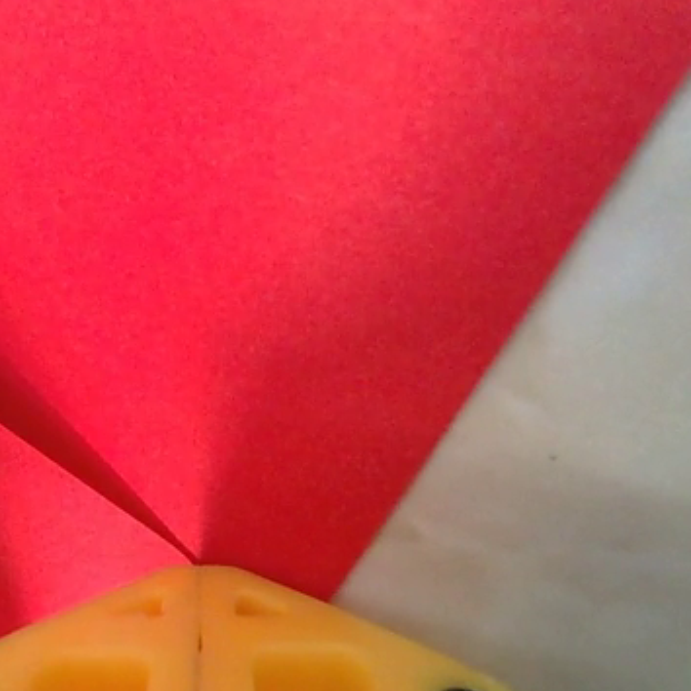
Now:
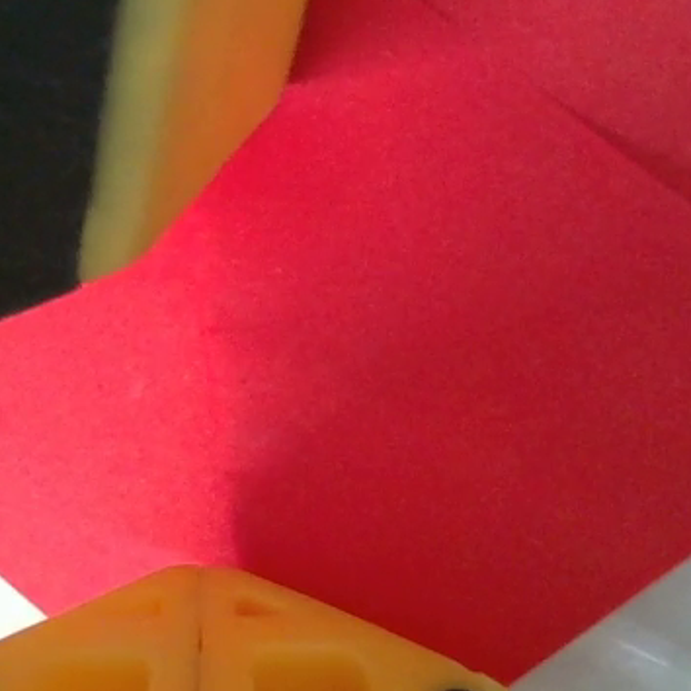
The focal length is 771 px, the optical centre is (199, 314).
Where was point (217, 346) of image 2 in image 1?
moved
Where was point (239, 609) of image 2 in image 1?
on the gripper
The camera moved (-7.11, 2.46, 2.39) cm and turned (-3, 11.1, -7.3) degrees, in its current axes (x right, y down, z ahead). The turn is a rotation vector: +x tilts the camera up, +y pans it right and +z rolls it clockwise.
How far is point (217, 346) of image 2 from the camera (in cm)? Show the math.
Same point in image 1: it moved, so can't triangulate
Depth ≈ 9.2 cm
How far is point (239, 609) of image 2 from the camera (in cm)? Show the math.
Same point in image 1: it moves with the camera, so can't triangulate
Depth ≈ 7.9 cm
